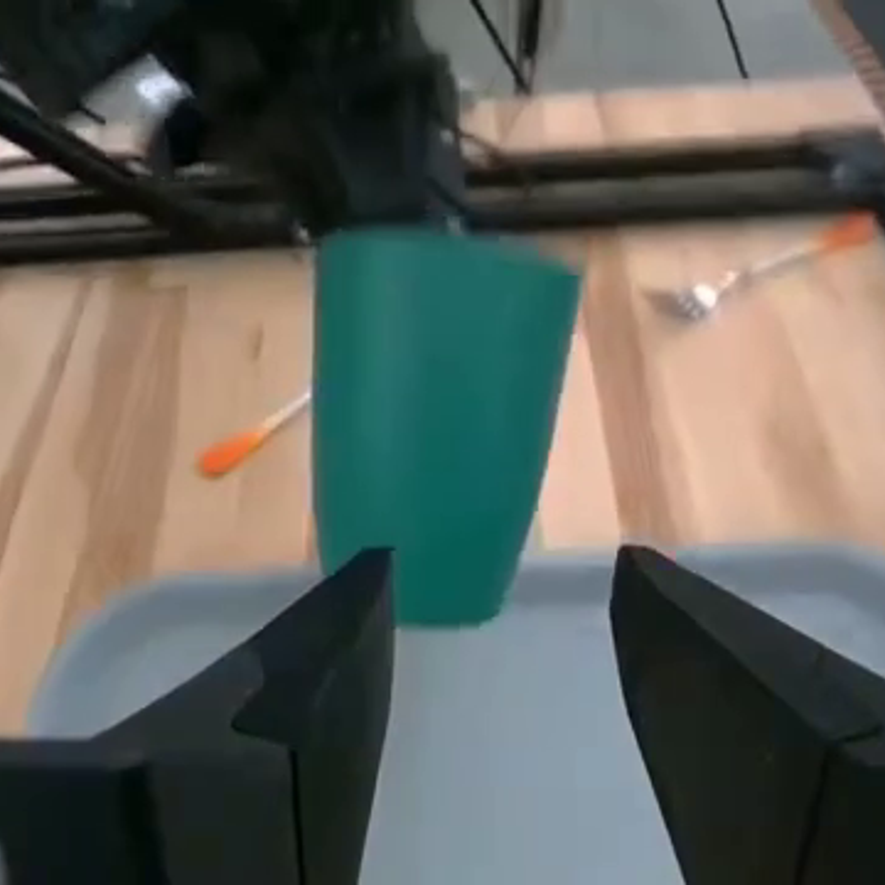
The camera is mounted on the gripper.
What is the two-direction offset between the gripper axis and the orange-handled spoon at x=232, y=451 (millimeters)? left 132, down 118
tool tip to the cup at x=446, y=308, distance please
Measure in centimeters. 9.8
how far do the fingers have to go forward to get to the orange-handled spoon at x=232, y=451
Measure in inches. 14.1
